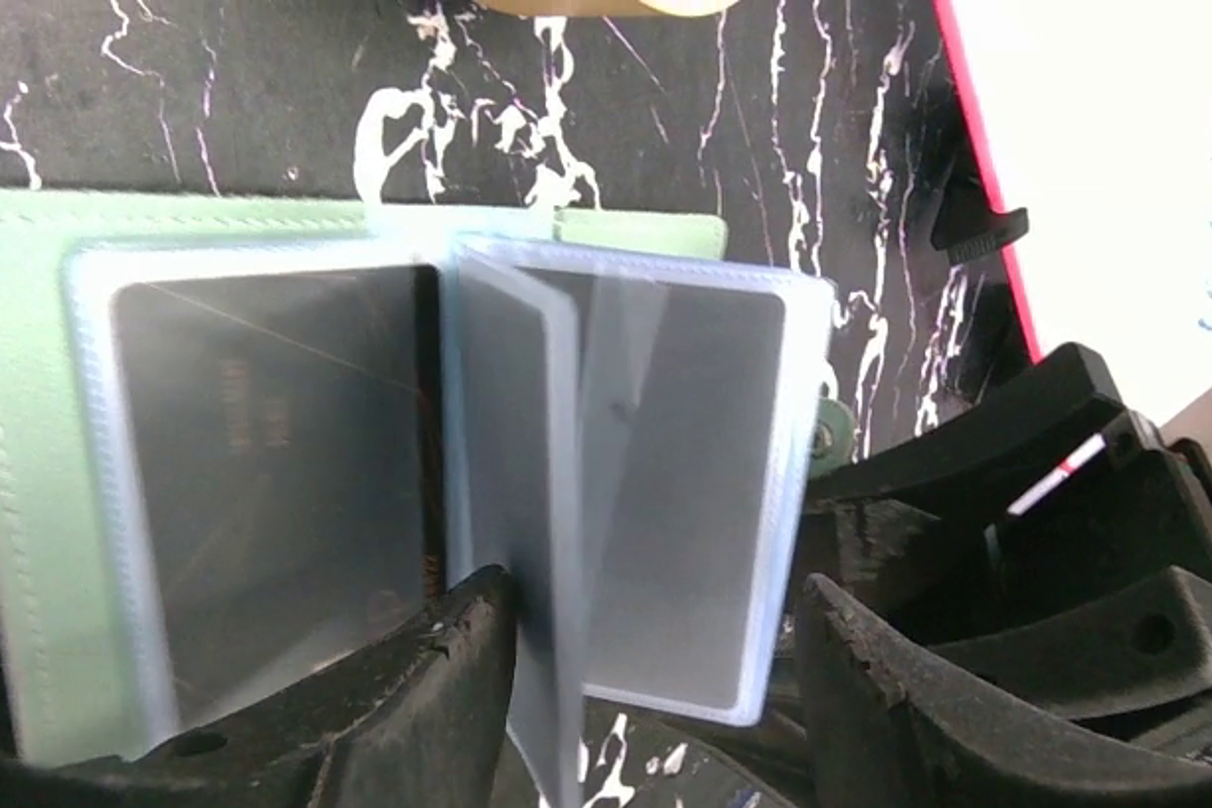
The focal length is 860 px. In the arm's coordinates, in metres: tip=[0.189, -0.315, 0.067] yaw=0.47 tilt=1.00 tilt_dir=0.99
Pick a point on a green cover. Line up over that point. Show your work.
Green cover: pixel (0, 236)
Spot straight below the gripper: (472, 511)
Offset right in the image ≈ -0.062 m
Offset up in the image ≈ 0.063 m
Image right, in the arm's axes = (cos(yaw), sin(yaw)) = (cos(0.47), sin(0.47)) = (0.892, 0.453)
Image up, in the arm's axes = (-sin(yaw), cos(yaw)) = (-0.453, 0.892)
Move = offset right × image right + offset up × image up = -0.062 × (0.892, 0.453) + 0.063 × (-0.453, 0.892) = (-0.084, 0.028) m
New position = tip + move = (0.189, -0.315) + (-0.084, 0.028) = (0.105, -0.287) m
Distance to move = √((-0.084)² + 0.028²) = 0.089 m
Lined up before the move (within 0.02 m)? 0.089 ≥ 0.02, so no
